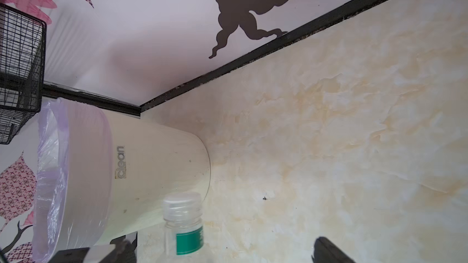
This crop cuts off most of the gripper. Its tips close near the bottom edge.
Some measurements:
(1) how much do we shift the wrist sideways to center the fingers on the black frame strip seen at x=351, y=5
Solution: Looks like 23.2 cm to the right.
(2) Report the distance the black frame strip seen at x=351, y=5 lies ahead of the fingertips along the gripper's heading.
Solution: Roughly 33.2 cm.
(3) on the wrist cam picture how far up or down is the black frame strip seen at x=351, y=5 from where the fingers aim
Solution: Should be 14.3 cm up.
